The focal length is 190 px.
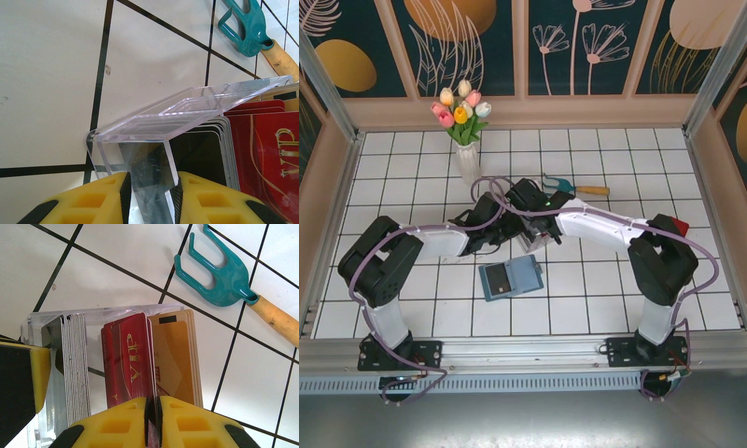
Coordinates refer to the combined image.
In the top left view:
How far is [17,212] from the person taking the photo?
82 mm

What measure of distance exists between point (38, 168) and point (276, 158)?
0.117 m

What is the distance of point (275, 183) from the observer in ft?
0.305

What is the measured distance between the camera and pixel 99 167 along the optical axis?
0.339 feet

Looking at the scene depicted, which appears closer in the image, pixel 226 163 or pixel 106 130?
pixel 226 163

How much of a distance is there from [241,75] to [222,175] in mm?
159

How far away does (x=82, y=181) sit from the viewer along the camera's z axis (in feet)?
0.329

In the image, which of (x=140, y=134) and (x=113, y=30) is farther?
(x=113, y=30)

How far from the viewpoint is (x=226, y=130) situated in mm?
82

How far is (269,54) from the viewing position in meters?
0.230

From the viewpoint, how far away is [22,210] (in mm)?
84

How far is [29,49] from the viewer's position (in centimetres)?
8.3

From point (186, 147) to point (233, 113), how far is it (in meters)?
0.041

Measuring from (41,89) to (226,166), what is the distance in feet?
0.303

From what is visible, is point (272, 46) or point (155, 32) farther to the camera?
point (272, 46)

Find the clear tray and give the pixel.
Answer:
[187, 112]

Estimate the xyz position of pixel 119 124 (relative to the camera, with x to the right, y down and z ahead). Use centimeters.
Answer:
(-1.7, 0.7, 11.1)

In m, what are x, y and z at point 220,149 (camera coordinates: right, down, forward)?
(0.031, 0.016, 0.079)
